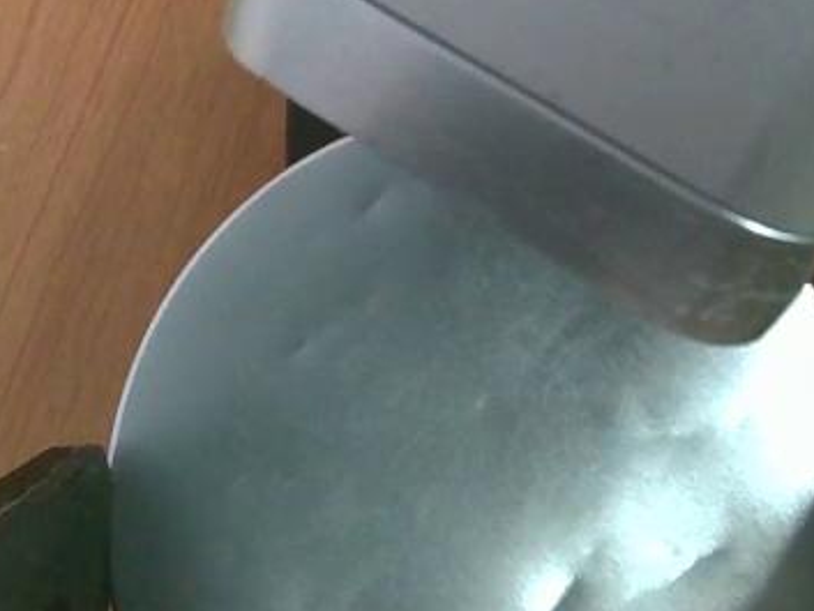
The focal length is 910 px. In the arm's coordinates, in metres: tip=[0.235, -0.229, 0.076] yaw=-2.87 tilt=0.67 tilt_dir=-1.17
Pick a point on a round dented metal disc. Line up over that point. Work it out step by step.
Round dented metal disc: pixel (432, 489)
Going straight down, the gripper lands at: (489, 502)
Gap right in the picture ≈ -0.005 m
Gap up in the picture ≈ 0.001 m
Picture right, in the arm's axes = (cos(yaw), sin(yaw)) = (cos(-2.87), sin(-2.87)) = (-0.963, -0.268)
Picture up, in the arm's axes = (-sin(yaw), cos(yaw)) = (0.268, -0.963)
Move = gap right · picture right + gap up · picture up = -0.005 · (-0.963, -0.268) + 0.001 · (0.268, -0.963) = (0.005, 0.000) m
Goal = tip + move = (0.235, -0.229) + (0.005, 0.000) = (0.240, -0.229) m
Distance to move = √(0.005² + 0.000²) = 0.005 m
Lined up to begin with (within 0.02 m)? 0.005 < 0.02, so yes
